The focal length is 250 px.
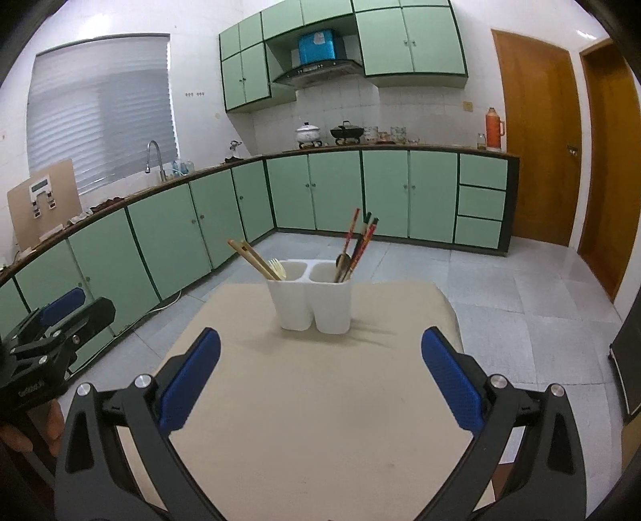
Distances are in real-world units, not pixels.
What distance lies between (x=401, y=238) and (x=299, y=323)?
163.8cm

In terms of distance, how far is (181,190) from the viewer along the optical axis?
1.418m

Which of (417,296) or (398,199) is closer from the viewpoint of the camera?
(417,296)

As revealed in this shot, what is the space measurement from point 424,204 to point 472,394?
184.2 centimetres

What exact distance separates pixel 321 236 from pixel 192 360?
2168mm

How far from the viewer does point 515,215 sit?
177.8cm

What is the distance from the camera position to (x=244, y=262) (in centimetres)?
195.2

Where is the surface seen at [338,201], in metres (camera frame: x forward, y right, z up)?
(2.022, 0.145, 0.508)

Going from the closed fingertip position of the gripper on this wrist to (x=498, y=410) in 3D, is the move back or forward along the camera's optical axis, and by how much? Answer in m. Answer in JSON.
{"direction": "back", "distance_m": 0.074}

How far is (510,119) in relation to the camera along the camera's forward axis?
139.5 cm

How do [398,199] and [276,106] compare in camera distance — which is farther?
[276,106]

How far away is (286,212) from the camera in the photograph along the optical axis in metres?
2.327

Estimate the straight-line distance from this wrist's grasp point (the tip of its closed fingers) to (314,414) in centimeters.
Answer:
25.9

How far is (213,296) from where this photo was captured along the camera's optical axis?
2.005ft

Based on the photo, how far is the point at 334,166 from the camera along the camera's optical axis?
1.885m

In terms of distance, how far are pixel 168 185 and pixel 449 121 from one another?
2290 millimetres

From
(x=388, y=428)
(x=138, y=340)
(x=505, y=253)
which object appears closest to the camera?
(x=388, y=428)

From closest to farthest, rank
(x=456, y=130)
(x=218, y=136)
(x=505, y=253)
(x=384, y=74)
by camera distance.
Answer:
(x=384, y=74), (x=505, y=253), (x=456, y=130), (x=218, y=136)

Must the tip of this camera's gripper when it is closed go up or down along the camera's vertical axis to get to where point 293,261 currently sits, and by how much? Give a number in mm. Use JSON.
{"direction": "up", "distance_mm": 38}

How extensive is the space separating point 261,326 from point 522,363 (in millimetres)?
1116

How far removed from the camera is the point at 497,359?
32.77 inches

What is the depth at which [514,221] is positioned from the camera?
1810mm

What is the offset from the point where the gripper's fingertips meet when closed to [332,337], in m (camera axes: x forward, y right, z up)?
(0.321, 0.020, -0.105)

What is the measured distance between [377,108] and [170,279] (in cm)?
225.7

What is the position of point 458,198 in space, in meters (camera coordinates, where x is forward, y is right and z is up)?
(1.541, 0.995, 0.464)

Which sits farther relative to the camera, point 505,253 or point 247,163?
point 247,163

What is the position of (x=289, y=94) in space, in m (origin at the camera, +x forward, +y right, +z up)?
(2.097, -0.325, 1.725)
